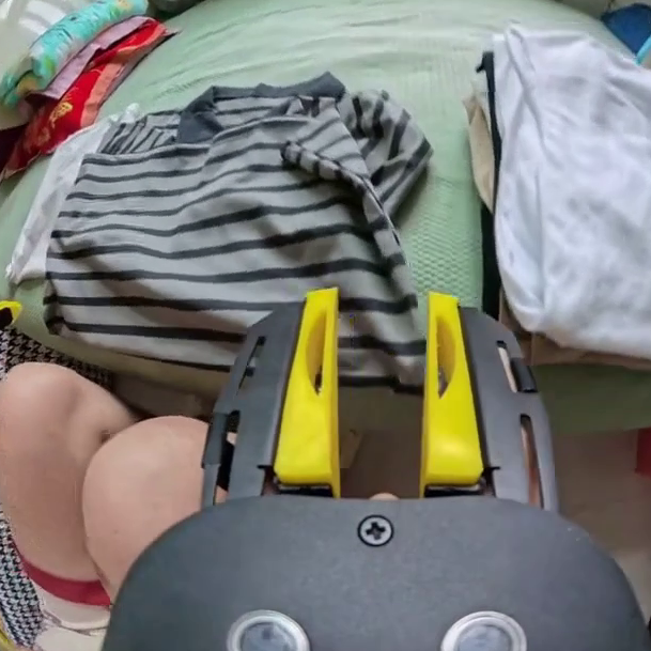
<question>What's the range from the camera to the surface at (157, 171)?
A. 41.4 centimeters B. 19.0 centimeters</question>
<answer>A.</answer>
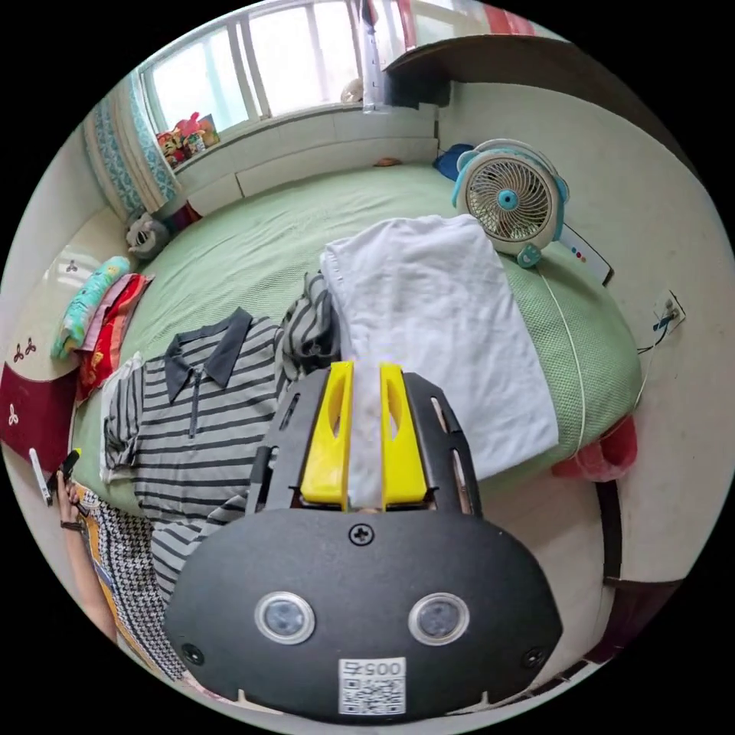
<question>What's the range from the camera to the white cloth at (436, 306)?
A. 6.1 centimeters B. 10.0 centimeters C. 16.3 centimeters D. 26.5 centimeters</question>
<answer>D.</answer>
